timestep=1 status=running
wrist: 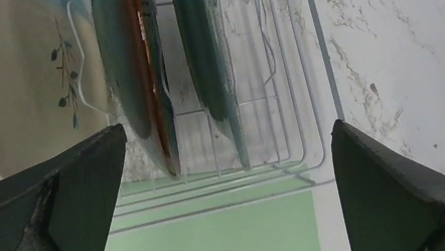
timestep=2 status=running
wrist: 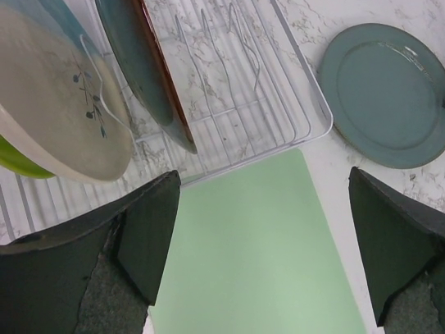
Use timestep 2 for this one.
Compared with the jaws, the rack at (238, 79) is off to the left.
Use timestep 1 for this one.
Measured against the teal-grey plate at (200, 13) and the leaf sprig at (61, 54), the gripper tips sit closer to the teal-grey plate.
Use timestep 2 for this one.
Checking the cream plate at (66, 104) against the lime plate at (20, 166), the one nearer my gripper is the cream plate.
